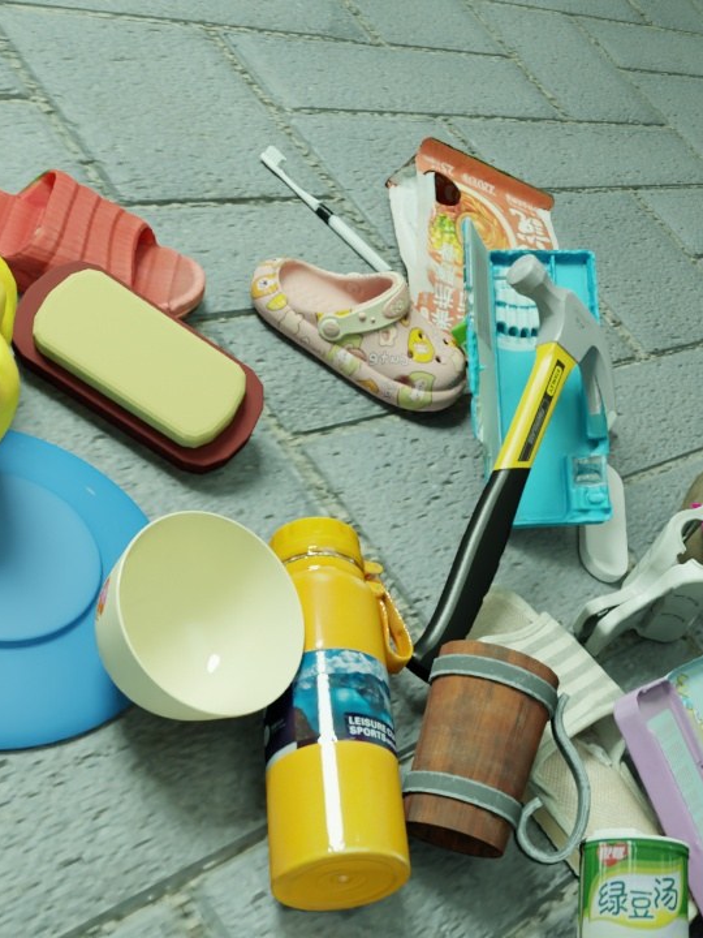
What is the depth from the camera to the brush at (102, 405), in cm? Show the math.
Edges: (22, 294), (246, 443)
True size parallel to the image plane ~ 18.1 cm
Apparent size = sqrt((246 - 22)**2 + (443 - 294)**2) = 269 px
Focal length ~ 1190 px
Depth = focal length * true size / apparent size = 1190 * 18.1 / 269 = 80.1 cm
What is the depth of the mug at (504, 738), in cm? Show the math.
Edges: (495, 645), (495, 857)
True size parallel to the image plane ~ 13.0 cm
Apparent size = 857 - 645 = 212 px
Depth = focal length * true size / apparent size = 1190 * 13.0 / 212 = 73.0 cm
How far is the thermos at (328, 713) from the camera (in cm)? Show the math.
Edges: (341, 520), (336, 911)
True size parallel to the image plane ~ 23.5 cm
Apparent size = sqrt((341 - 336)**2 + (911 - 520)**2) = 391 px
Depth = focal length * true size / apparent size = 1190 * 23.5 / 391 = 71.5 cm
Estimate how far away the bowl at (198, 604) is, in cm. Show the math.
Edges: (94, 621), (304, 622)
True size parallel to the image plane ~ 11.8 cm
Apparent size = sqrt((304 - 94)**2 + (622 - 621)**2) = 210 px
Depth = focal length * true size / apparent size = 1190 * 11.8 / 210 = 66.9 cm
